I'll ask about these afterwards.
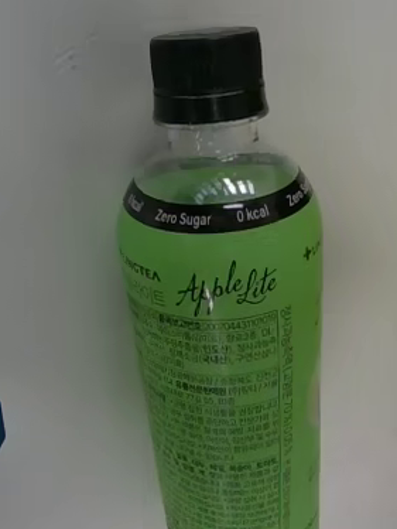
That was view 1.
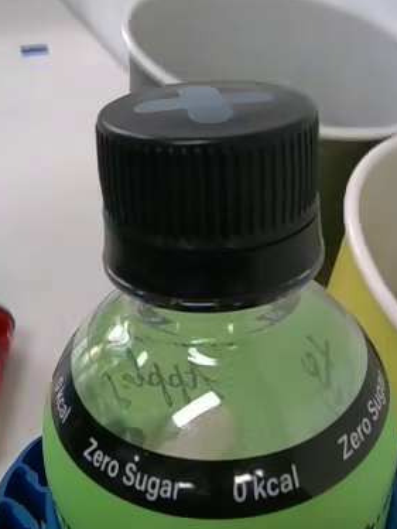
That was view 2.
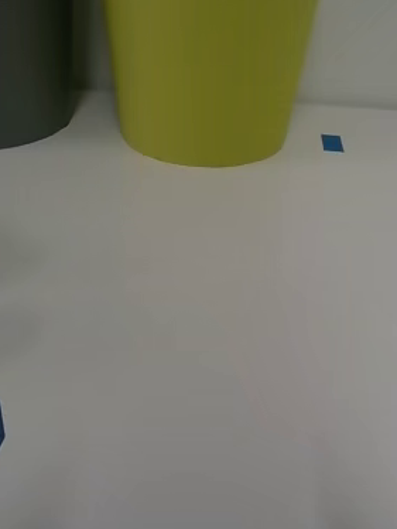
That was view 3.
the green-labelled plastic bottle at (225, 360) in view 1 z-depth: 15.8 centimeters
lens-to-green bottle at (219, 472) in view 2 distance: 8.5 centimeters
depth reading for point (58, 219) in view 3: 39.3 centimeters
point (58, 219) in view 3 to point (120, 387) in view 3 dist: 16.1 centimeters
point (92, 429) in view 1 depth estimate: 22.6 centimeters
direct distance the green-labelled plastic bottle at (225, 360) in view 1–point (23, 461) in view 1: 10.8 centimeters
